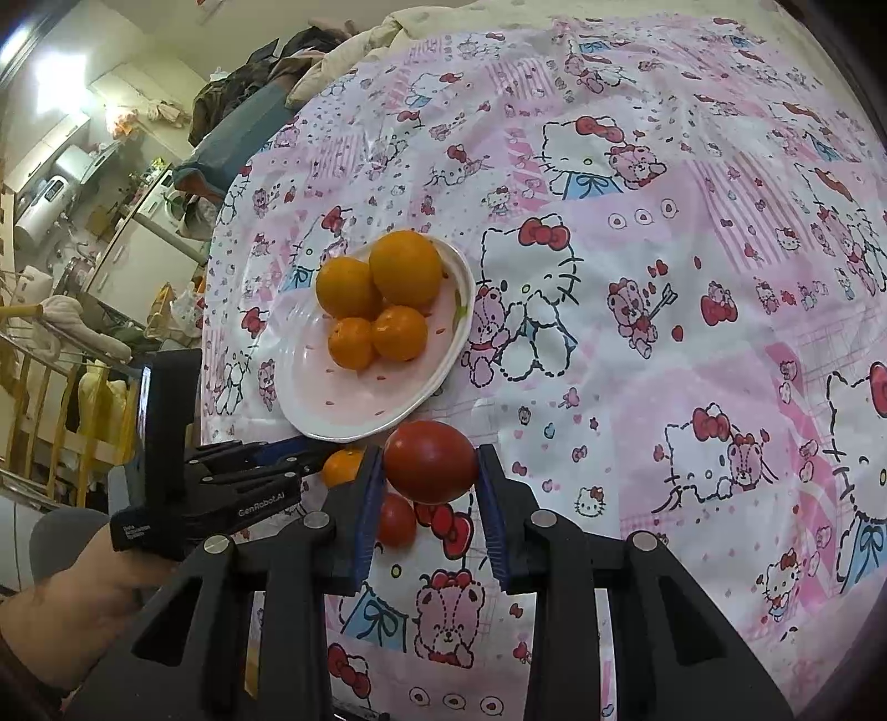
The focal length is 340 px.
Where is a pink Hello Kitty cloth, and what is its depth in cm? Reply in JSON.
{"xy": [637, 277], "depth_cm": 19.0}
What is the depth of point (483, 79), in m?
0.339
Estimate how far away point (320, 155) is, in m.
0.464
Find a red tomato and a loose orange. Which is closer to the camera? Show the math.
Red tomato: pixel (429, 460), depth ≈ 10.2 cm
Loose orange: pixel (342, 465), depth ≈ 21.5 cm
Compare the depths: 10.2 < 21.5
Answer: red tomato
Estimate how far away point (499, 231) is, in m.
0.258
